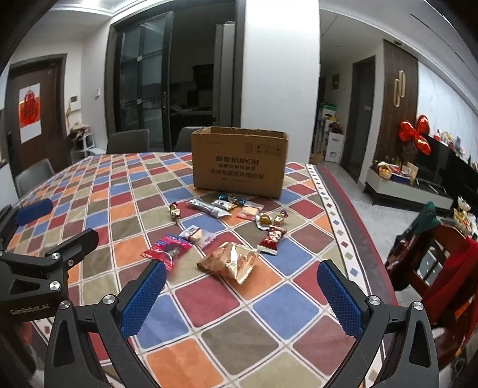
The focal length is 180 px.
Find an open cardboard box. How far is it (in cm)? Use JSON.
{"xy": [239, 161], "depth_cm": 42.2}
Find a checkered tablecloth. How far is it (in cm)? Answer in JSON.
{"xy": [209, 298], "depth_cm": 22.2}
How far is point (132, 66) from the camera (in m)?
1.26
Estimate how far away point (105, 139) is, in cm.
161.8
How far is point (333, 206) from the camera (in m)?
0.43
